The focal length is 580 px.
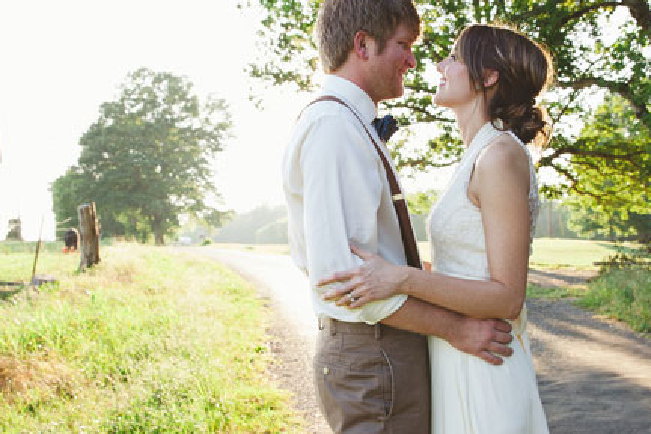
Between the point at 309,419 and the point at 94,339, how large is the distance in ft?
12.7

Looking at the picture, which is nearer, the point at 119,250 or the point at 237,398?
the point at 237,398

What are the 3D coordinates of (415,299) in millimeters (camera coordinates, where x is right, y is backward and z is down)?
(275, -1755, 251)

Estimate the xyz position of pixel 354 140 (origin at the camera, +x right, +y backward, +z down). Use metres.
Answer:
(0.09, -1.71, -0.22)

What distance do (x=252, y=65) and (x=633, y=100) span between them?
9674 mm

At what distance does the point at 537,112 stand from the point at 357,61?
0.68m

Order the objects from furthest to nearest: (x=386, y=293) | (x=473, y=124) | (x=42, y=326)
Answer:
1. (x=42, y=326)
2. (x=473, y=124)
3. (x=386, y=293)

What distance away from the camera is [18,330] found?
26.1 ft

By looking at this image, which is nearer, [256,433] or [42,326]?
[256,433]

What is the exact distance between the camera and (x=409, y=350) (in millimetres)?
1803

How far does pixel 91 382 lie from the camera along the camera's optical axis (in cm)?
611

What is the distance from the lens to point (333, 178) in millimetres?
1668

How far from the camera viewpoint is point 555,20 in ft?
37.3

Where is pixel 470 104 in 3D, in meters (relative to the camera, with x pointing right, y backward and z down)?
(0.54, -2.13, -0.41)

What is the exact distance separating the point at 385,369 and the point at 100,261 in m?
14.4

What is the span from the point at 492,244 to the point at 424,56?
1235 cm

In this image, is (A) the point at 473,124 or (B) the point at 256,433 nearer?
(A) the point at 473,124

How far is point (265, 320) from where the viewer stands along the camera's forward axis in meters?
10.6

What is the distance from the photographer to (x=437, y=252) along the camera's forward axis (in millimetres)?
2055

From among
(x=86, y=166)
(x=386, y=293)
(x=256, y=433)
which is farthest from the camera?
(x=86, y=166)

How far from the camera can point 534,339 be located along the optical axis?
7.81 m

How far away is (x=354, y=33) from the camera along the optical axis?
193cm

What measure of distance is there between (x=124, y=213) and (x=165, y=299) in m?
37.5
